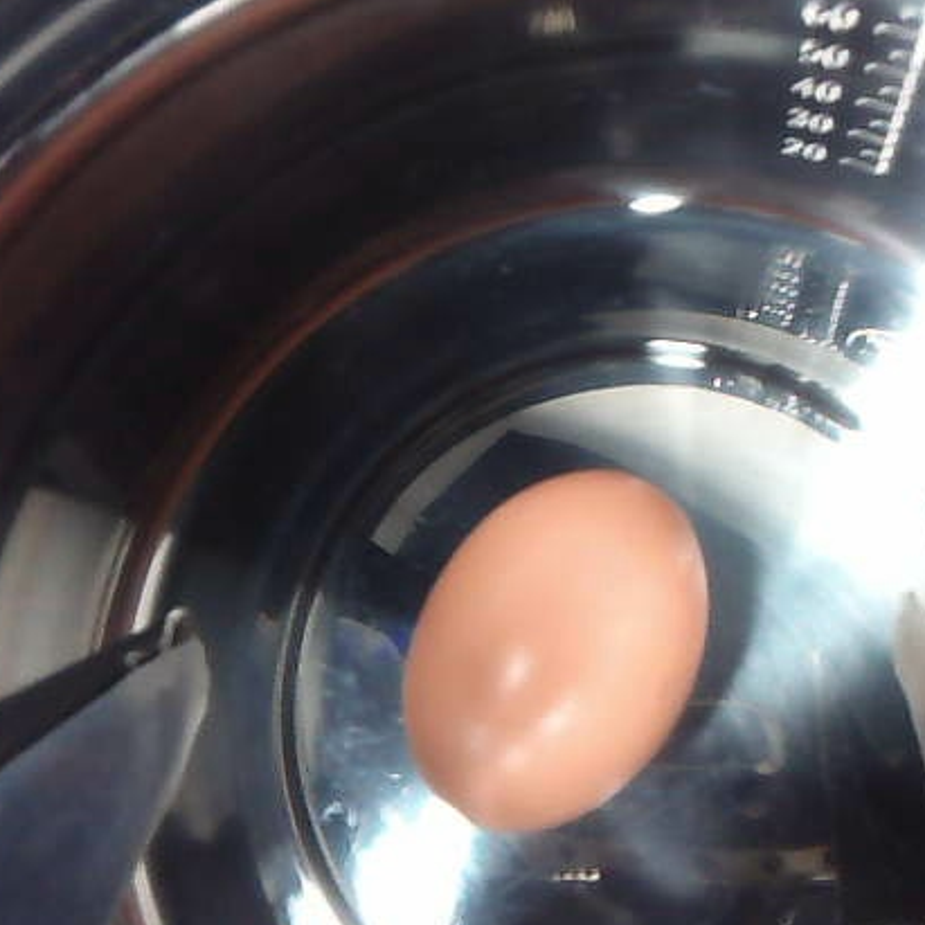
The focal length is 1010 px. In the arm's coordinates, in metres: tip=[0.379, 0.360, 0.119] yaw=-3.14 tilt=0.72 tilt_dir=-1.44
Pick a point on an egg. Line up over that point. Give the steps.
Egg: pixel (559, 649)
Spot straight below the gripper: (565, 649)
Error right in the picture: about -0.001 m
Error up in the picture: about 0.000 m
Picture right, in the arm's axes = (cos(yaw), sin(yaw)) = (cos(-3.14), sin(-3.14)) = (-1.000, -0.002)
Picture up, in the arm's axes = (-sin(yaw), cos(yaw)) = (0.002, -1.000)
Move = error right * picture right + error up * picture up = -0.001 * (-1.000, -0.002) + 0.000 * (0.002, -1.000) = (0.001, 0.000) m
Target = tip + move = (0.379, 0.360) + (0.001, 0.000) = (0.380, 0.360) m
Length of the move = sqrt(0.001^2 + 0.000^2) = 0.001 m
Already lined up (within 0.02 m)? 0.001 < 0.02, so yes
